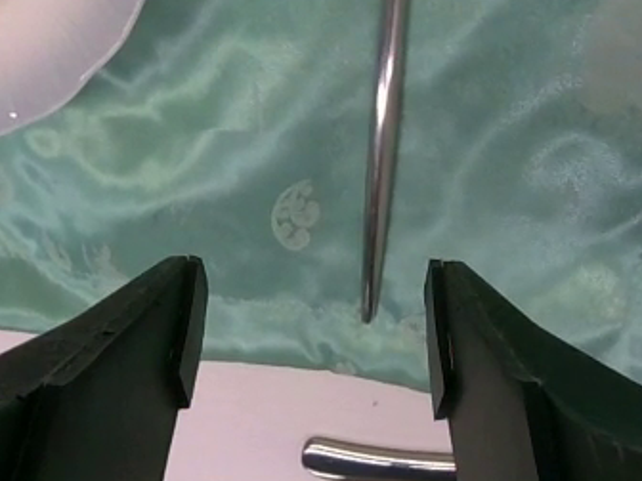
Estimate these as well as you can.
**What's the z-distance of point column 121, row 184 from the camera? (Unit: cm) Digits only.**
26.3

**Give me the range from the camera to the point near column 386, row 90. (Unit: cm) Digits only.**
22.2

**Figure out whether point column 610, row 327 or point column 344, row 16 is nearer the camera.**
point column 344, row 16

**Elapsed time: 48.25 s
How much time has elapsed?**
The elapsed time is 48.25 s.

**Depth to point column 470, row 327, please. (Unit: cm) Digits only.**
11.1

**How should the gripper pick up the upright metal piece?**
Close the jaws gently on either side of its narrow shaft, since the smooth, shiny metal could slip.

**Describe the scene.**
Two dark gripper jaws reach in over a shiny green cloth with a faint pale pattern, lying on a pale surface. A slender, tapered metal piece lies on the cloth between them, and another rounded metal end shows at the bottom. Part of a pale, curved item is visible in the top left corner.

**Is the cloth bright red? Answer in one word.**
No

